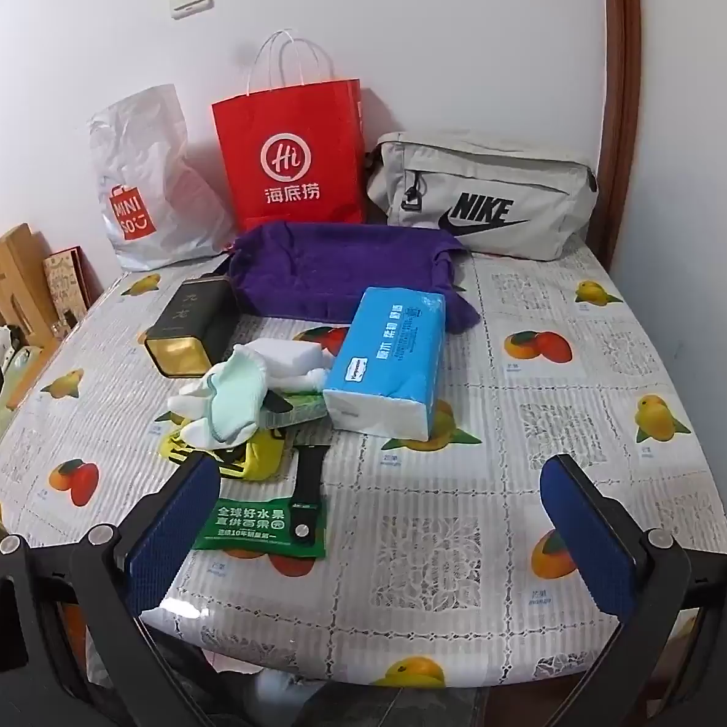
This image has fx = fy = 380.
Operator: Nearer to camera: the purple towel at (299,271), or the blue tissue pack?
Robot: the blue tissue pack
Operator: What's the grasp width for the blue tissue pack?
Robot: 8.9 cm
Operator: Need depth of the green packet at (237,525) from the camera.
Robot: 26.9 cm
